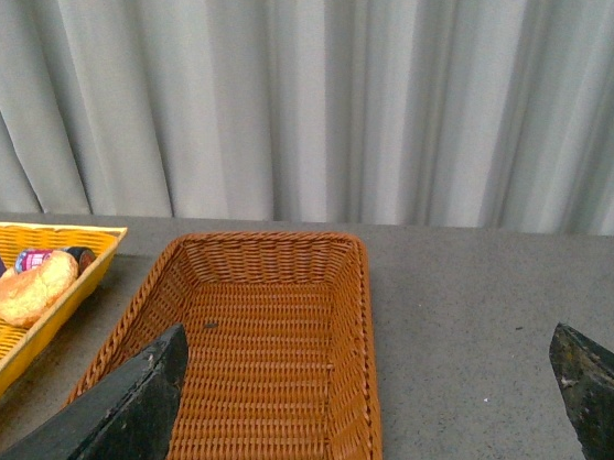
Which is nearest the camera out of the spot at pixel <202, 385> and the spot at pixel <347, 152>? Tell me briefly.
The spot at pixel <202, 385>, it seems.
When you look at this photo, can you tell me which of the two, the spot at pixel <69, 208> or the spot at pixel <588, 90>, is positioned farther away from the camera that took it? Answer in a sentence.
The spot at pixel <69, 208> is farther.
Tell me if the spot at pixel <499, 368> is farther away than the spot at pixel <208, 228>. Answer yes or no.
No
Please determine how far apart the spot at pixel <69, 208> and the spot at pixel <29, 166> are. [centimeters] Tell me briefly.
Around 8.9 cm, point to point.
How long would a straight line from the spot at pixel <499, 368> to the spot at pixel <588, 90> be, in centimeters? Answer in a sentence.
They're about 40.3 cm apart.
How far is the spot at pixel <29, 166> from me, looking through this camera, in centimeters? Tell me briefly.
Estimated at 71.2 cm.
